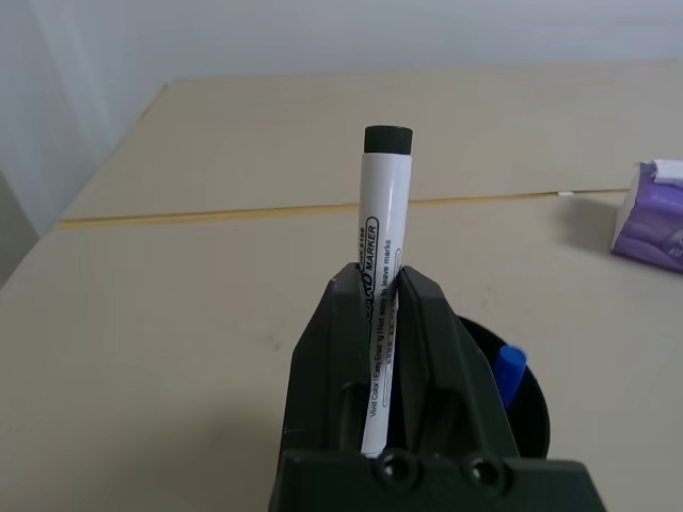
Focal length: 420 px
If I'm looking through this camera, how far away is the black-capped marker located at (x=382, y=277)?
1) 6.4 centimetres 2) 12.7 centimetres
2)
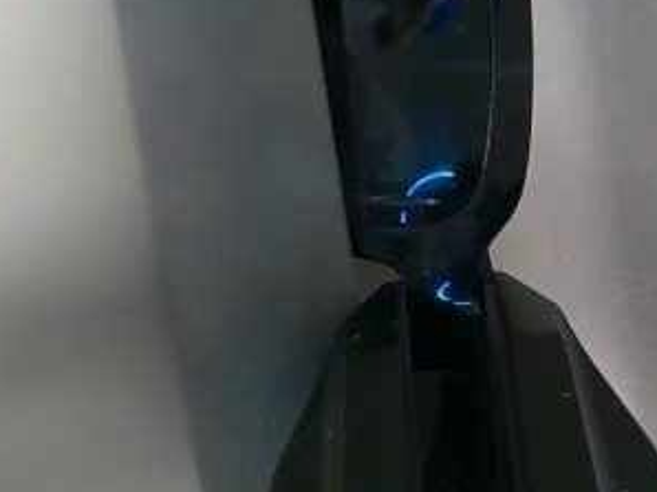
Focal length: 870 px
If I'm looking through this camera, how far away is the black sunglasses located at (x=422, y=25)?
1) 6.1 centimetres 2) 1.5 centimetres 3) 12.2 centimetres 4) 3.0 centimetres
3)
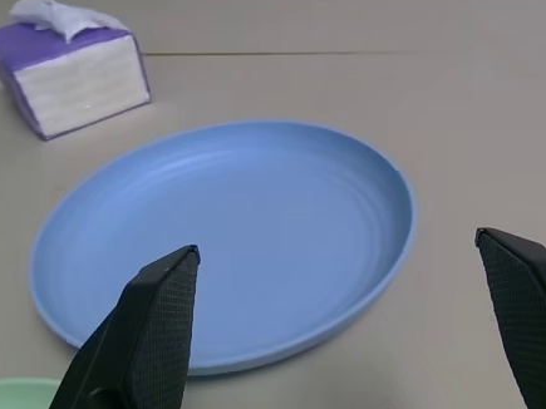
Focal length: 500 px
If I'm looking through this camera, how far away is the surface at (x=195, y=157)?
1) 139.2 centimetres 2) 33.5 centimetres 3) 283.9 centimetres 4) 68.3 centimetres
2)
